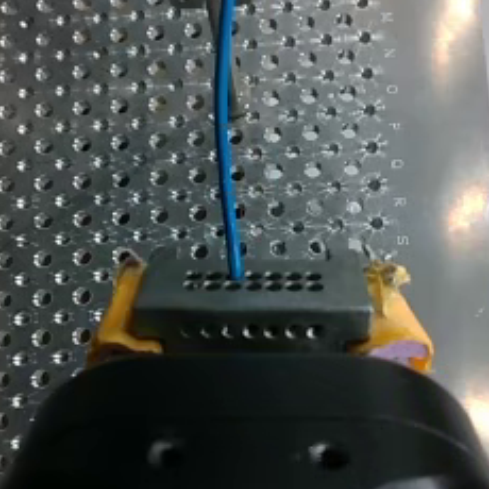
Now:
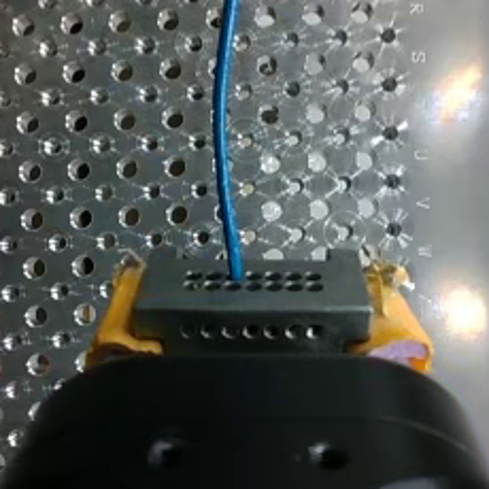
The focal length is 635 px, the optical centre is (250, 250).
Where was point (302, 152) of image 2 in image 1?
hidden
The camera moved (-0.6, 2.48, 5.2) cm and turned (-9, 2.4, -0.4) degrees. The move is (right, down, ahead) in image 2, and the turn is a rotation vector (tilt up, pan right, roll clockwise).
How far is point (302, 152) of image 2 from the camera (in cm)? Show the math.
Same point in image 1: hidden, so can't triangulate
Depth by eye ≈ 26.7 cm
